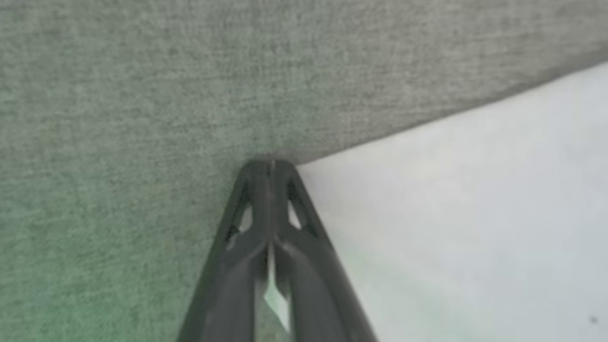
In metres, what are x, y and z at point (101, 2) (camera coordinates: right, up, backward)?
(-0.041, 0.034, -0.080)

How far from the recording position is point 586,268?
0.120 meters

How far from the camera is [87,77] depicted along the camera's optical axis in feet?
0.277

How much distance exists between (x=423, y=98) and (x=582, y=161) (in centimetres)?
4.3

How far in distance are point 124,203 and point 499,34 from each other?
9.6 cm

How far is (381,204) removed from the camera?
10.1 centimetres

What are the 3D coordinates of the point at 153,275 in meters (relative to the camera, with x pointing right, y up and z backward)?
(-0.036, -0.024, -0.102)

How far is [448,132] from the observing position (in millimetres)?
101

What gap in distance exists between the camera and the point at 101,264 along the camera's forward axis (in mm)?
99

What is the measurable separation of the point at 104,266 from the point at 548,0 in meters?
0.122

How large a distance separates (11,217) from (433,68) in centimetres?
10.1

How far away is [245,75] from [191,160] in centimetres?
2.3

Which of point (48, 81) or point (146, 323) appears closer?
point (48, 81)

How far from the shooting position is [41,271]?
0.096 metres

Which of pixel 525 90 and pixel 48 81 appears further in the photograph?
pixel 525 90

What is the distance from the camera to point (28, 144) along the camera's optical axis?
86mm

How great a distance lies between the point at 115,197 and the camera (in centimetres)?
9.4

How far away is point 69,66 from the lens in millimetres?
83

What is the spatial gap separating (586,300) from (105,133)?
0.129 metres

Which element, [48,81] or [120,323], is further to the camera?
[120,323]

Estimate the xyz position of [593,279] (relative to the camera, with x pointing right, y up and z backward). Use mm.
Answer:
(76, -28, -121)
